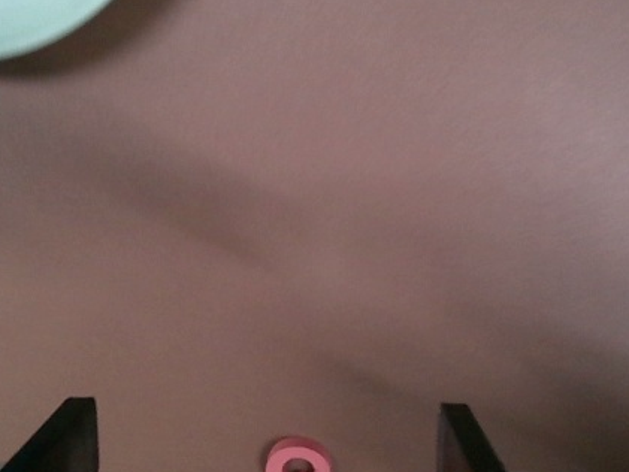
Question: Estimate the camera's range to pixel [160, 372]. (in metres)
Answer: 0.290 metres.

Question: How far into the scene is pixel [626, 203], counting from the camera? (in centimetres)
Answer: 25.6 centimetres.

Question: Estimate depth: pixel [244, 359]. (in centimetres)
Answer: 28.6 centimetres.

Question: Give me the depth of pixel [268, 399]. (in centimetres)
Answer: 29.2 centimetres.

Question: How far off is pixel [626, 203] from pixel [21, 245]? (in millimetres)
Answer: 279 millimetres.

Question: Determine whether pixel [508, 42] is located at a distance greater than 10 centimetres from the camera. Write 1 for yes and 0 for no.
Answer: 1

